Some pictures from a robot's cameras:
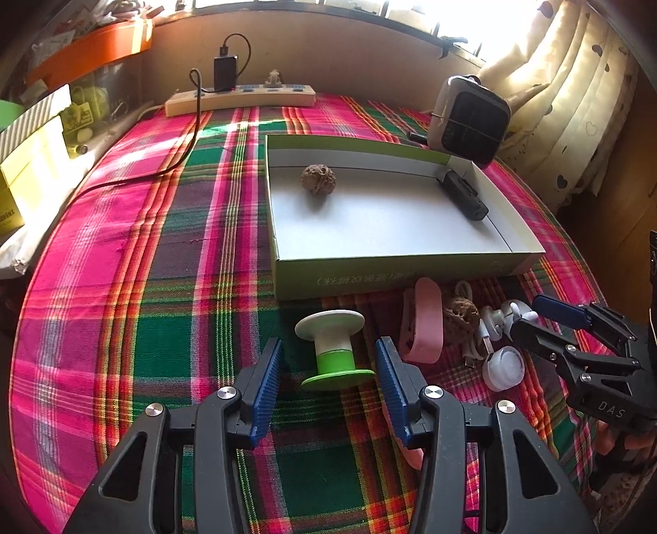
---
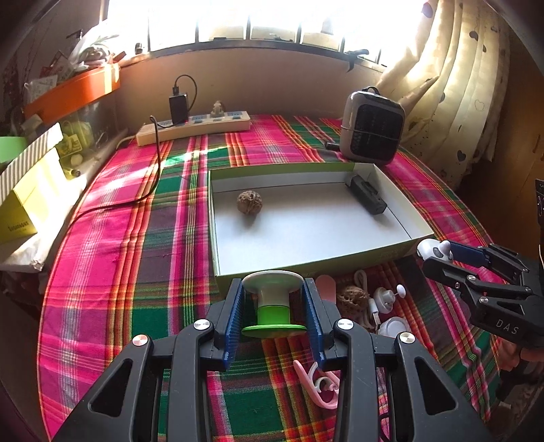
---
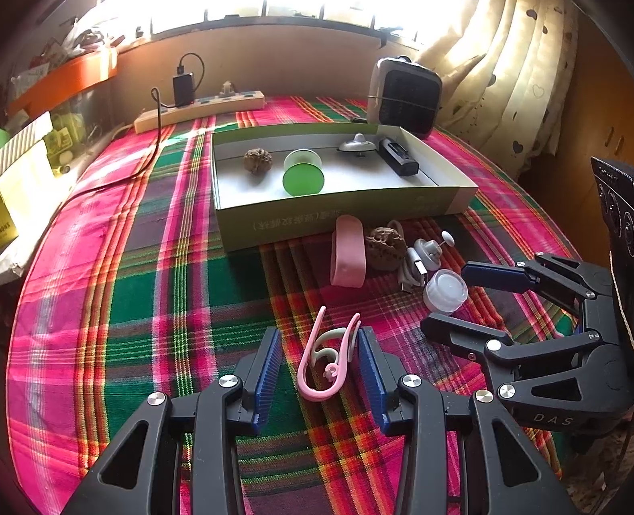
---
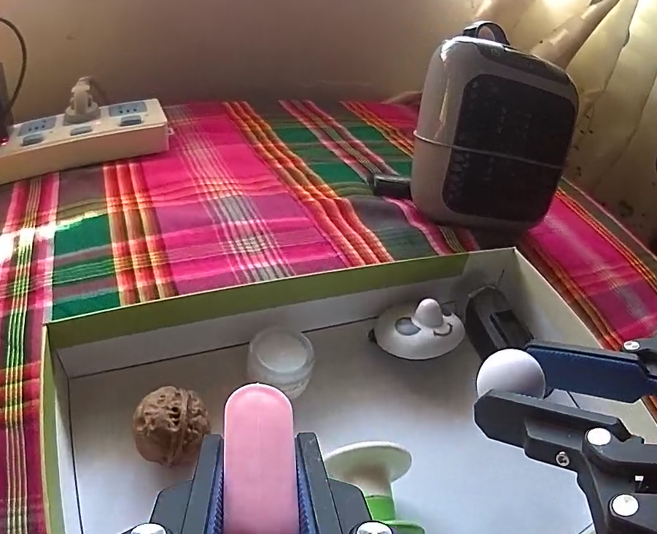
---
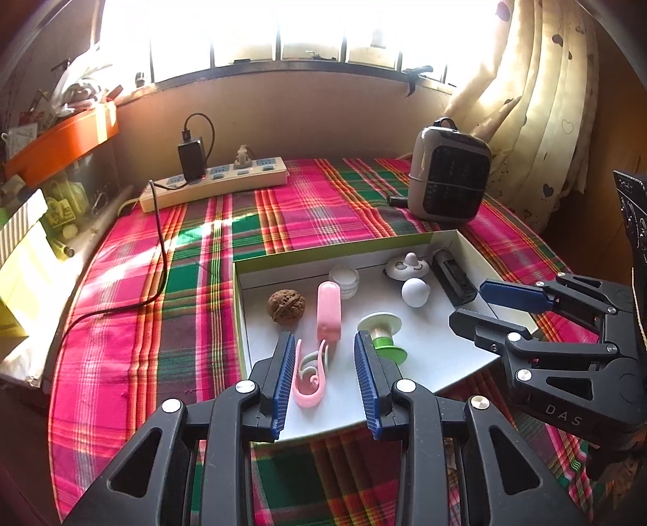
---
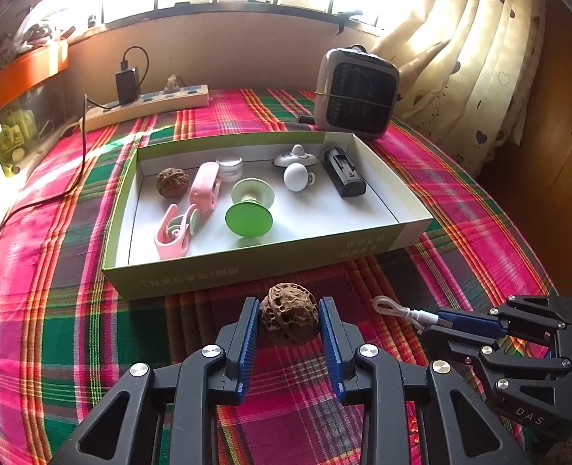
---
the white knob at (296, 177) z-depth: 0.214 m
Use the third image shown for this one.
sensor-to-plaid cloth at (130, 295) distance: 0.129 m
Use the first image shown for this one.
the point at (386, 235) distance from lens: 0.187 m
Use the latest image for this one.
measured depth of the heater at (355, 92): 0.283 m
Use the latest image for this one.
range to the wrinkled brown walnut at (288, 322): 0.100 m
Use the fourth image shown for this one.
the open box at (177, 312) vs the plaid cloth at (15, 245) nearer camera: The open box
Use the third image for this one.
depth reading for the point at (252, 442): 0.088 m
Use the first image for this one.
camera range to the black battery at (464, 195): 0.223 m
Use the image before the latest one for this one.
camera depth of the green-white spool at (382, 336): 0.168 m
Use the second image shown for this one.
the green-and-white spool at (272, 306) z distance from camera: 0.101 m
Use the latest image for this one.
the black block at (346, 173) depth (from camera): 0.227 m
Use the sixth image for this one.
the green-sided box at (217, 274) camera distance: 0.138 m
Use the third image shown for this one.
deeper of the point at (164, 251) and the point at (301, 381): The point at (164, 251)
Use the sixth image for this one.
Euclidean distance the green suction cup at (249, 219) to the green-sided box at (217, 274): 0.046 m
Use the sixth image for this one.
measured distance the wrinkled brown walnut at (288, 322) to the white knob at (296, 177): 0.143 m
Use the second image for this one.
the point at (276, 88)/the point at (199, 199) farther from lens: The point at (276, 88)
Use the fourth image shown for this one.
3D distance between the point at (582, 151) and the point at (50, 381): 0.799 m
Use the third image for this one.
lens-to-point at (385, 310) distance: 0.144 m
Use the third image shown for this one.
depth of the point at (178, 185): 0.211 m
